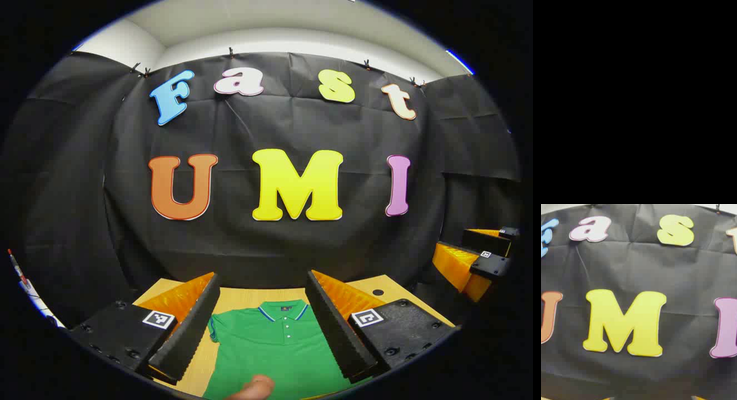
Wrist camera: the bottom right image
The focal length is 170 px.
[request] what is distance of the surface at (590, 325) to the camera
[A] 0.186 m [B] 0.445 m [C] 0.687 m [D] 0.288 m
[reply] [C] 0.687 m
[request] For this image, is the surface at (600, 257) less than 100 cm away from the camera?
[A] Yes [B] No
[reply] [A] Yes
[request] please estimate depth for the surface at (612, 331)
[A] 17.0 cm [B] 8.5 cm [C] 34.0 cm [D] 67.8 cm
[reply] [D] 67.8 cm
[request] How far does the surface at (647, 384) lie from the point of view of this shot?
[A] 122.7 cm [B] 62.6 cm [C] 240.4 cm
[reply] [B] 62.6 cm
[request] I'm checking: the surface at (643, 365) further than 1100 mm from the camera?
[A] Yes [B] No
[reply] [B] No
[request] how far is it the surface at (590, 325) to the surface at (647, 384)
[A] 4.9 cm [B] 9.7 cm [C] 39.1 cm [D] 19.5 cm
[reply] [C] 39.1 cm
